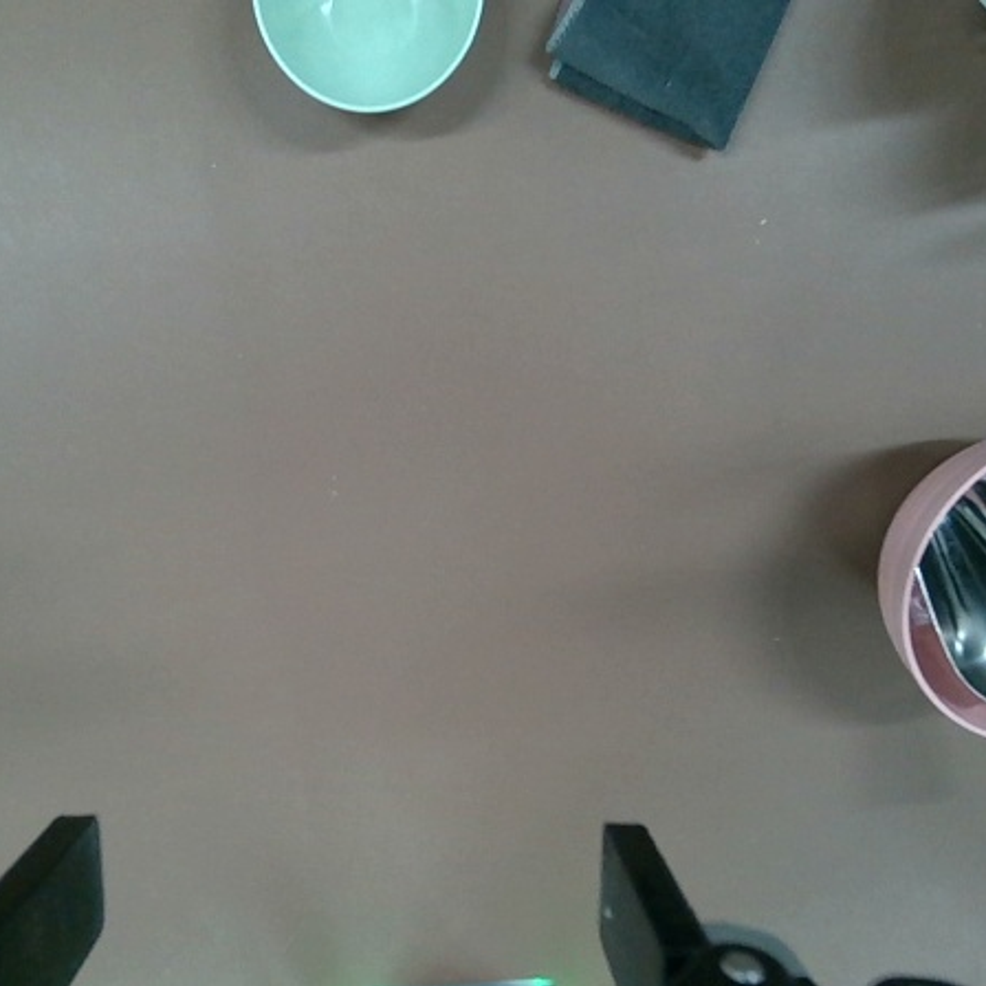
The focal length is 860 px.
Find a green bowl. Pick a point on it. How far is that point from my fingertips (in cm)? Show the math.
Where the fingertips would meet: at (359, 841), depth ≈ 16.4 cm
Green bowl: at (368, 56), depth ≈ 48.1 cm
Forward = object depth − fingertip depth = 48.1 − 16.4 = 31.7 cm
Right of the fingertips ≈ -1.6 cm
Down from the fingertips ≈ -33.0 cm
Distance = √(forward² + right² + down²) = √(31.7² + (-1.6)² + (-33.0)²) = 45.8 cm
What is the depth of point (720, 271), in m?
0.52
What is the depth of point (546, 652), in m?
0.59
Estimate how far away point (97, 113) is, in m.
0.50
